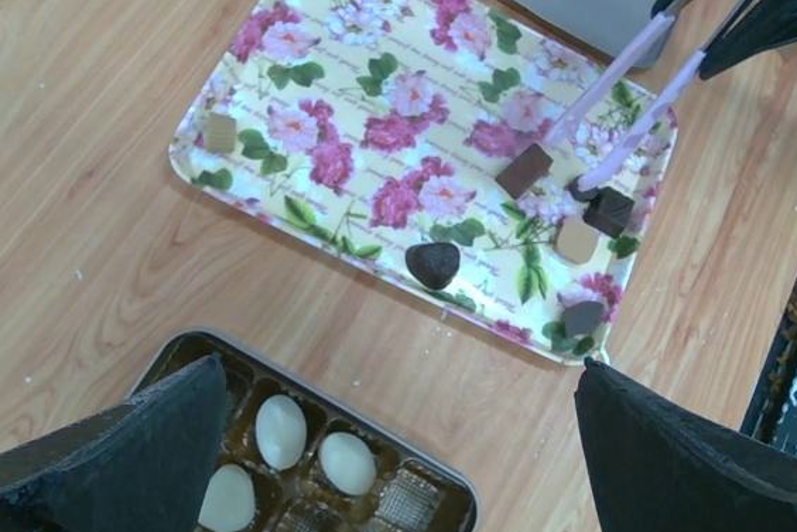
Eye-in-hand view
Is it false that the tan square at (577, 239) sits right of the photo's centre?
no

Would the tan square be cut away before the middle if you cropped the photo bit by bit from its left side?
no

